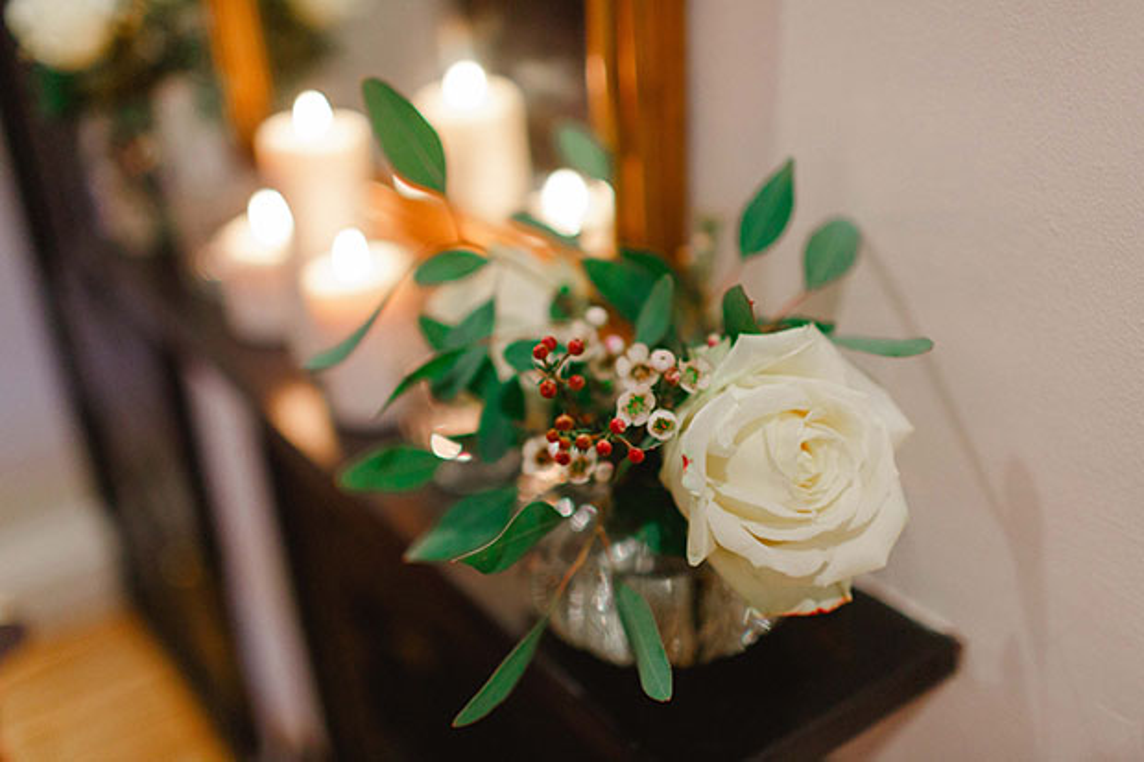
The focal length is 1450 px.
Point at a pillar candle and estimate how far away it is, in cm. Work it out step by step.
Position in the image: (316, 168)
Opposite edges: (307, 91), (327, 250)
Size in pixels = sqrt((327 - 307)^2 + (250 - 91)^2) = 160 px
Real size ≈ 8.3 cm
Depth = focal length * real size / size in pixels = 1450 * 8.3 / 160 = 75.2 cm
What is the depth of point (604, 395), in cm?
46.5
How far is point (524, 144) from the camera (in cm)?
67.2
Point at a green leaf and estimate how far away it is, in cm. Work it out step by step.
Position in the image: (644, 642)
Opposite edges: (624, 583), (665, 700)
Size in pixels = sqrt((665 - 624)^2 + (700 - 583)^2) = 124 px
Real size ≈ 3.6 cm
Depth = focal length * real size / size in pixels = 1450 * 3.6 / 124 = 42.1 cm
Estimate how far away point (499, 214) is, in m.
0.693
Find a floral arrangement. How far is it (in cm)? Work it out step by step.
Position in the image: (652, 412)
Opposite edges: (386, 301), (901, 523)
Size in pixels = sqrt((901 - 386)^2 + (523 - 301)^2) = 561 px
Real size ≈ 16.7 cm
Depth = focal length * real size / size in pixels = 1450 * 16.7 / 561 = 43.2 cm
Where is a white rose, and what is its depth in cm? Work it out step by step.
Position in the image: (790, 471)
Opposite edges: (779, 334), (798, 611)
Size in pixels = sqrt((798 - 779)^2 + (611 - 334)^2) = 278 px
Real size ≈ 7.9 cm
Depth = focal length * real size / size in pixels = 1450 * 7.9 / 278 = 41.2 cm
